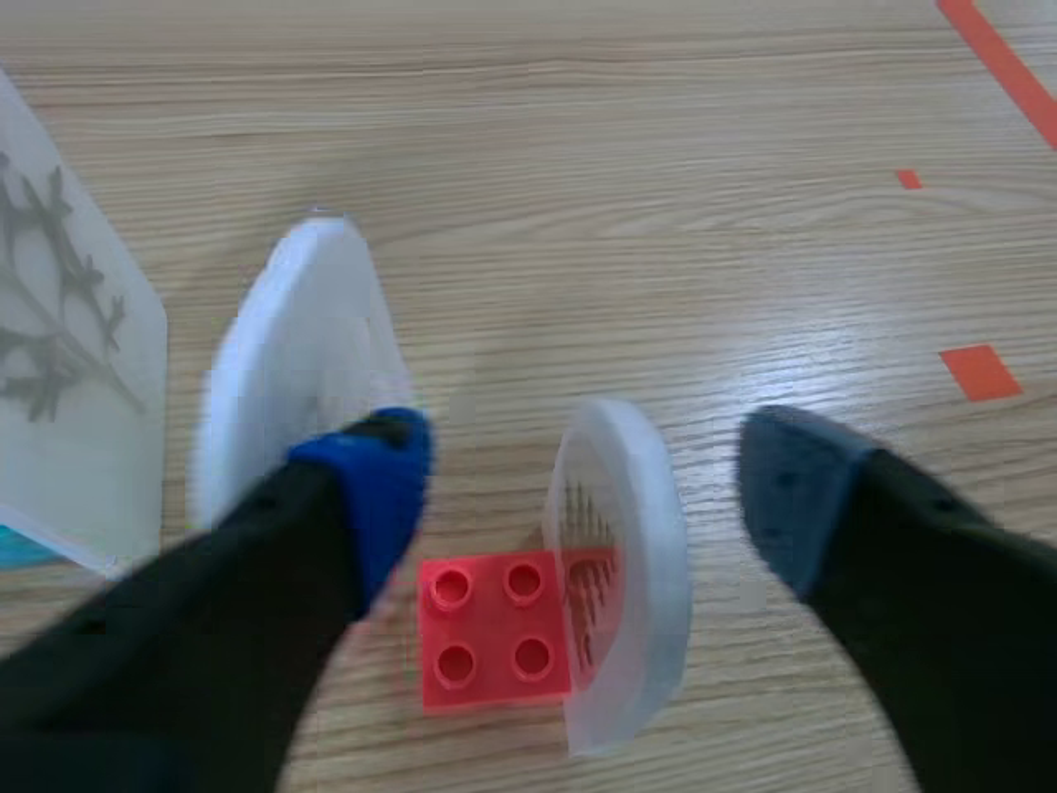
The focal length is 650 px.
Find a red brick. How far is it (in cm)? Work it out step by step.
Location: (486, 636)
Edge pixels: (484, 555), (497, 704)
Apparent span = sqrt((497 - 484)^2 + (704 - 555)^2) = 150 px
Real span ≈ 3.0 cm
Depth = focal length * real span / apparent span = 650 * 3.0 / 150 = 13.0 cm
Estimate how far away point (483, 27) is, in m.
0.281
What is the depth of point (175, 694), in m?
0.067
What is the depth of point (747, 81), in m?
0.275
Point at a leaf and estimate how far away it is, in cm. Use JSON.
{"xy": [68, 356], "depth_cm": 13.2}
